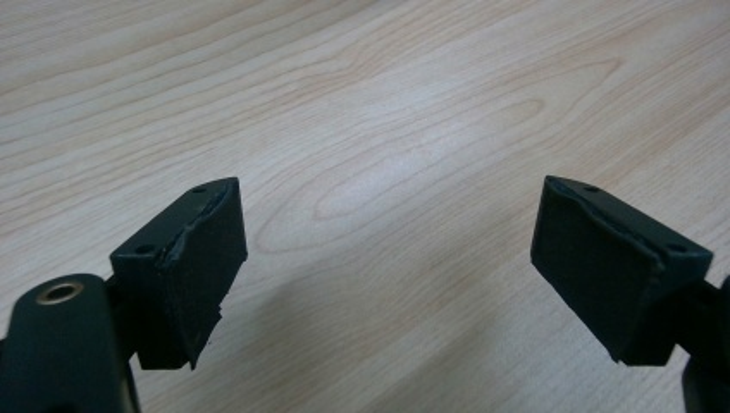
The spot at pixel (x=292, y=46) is 0 in above the table.
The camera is 4 in above the table.
